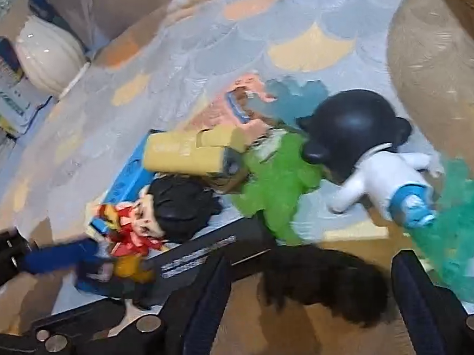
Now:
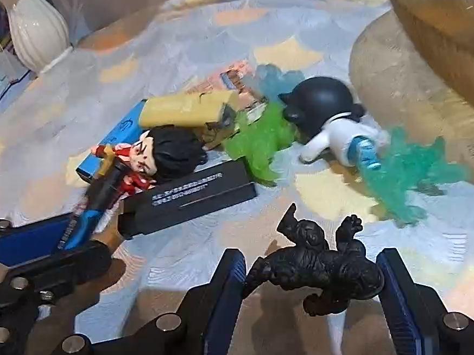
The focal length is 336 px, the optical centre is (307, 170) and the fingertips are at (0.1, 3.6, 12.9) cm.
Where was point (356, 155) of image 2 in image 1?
[402, 216]
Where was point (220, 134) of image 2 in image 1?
[232, 179]
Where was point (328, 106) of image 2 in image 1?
[360, 134]
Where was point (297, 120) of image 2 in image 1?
[321, 159]
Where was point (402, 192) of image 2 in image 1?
[463, 260]
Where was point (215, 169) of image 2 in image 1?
[227, 230]
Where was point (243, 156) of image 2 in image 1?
[259, 210]
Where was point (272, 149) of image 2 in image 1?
[295, 195]
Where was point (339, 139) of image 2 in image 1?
[378, 187]
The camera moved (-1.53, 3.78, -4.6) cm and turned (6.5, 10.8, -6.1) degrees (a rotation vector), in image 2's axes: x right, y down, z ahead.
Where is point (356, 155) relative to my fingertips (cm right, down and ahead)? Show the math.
Same point in image 1: (402, 216)
Lens distortion: small
Without the rotation = (402, 216) rotated by (-6.5, -10.8, 6.1) degrees = (330, 260)
Disparity in y = 260 − 155 = 105 px
Pixels from centre = 260 − 170 = 90 px
Depth = (focal length × move down − pixels from centre × move ahead) ÷ disparity = (336 × 3.78 − 90 × (-4.6)) ÷ 105 = (1270.08 − (-414)) ÷ 105 = 1684.08 ÷ 105 = 16.0 cm
Right of the camera = (x − centre x) × depth ÷ focal length = (356 − 307) × 16.0 ÷ 336 = 2.3 cm
Down from the camera = (y − centre y) × depth ÷ focal length = (155 − 170) × 16.0 ÷ 336 = -0.7 cm
Offset = (right, down, depth) − fingertips = (2.3, -0.7, 16.0) − (0.1, 3.6, 12.9) = (2.2, -4.3, 3.1) cm
Between the fingers? no
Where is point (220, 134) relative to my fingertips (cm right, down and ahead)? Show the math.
Same point in image 1: (232, 179)
Lens distortion: small
Without the rotation = (232, 179) rotated by (-6.5, -10.8, 6.1) degrees = (158, 207)
Disparity in y = 207 − 134 = 73 px
Pixels from centre = 207 − 170 = 37 px
Depth = (focal length × move down − pixels from centre × move ahead) ÷ disparity = (336 × 3.78 − 37 × (-4.6)) ÷ 73 = (1270.08 − (-170.2)) ÷ 73 = 1440.28 ÷ 73 = 19.7 cm
Right of the camera ≈ -5.3 cm
Down from the camera ≈ -2.1 cm
Offset = (right, down, depth) − fingertips = (-5.3, -2.1, 19.7) − (0.1, 3.6, 12.9) = (-5.4, -5.7, 6.8) cm
Between the fingers? no
